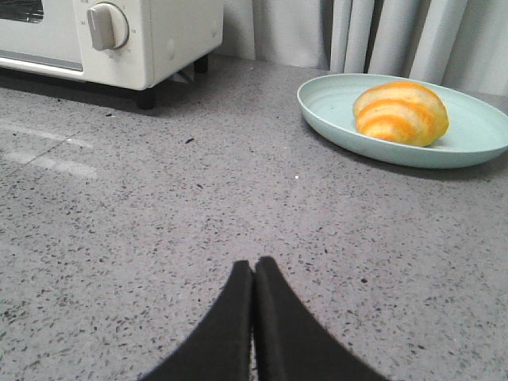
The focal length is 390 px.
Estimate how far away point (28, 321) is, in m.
0.171
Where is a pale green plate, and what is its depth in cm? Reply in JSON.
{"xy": [333, 111], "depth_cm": 41.9}
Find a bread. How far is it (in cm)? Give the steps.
Location: (401, 111)
Edge pixels: (353, 104), (448, 120)
Size in pixels = √((448 − 353)² + (120 − 104)²) = 96 px
Physical size ≈ 8.3 cm
Distance from the camera = focal length × physical size / size in pixels = 390 × 8.3 / 96 = 33.7 cm
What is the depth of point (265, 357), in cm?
7.1
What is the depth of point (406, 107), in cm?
33.0
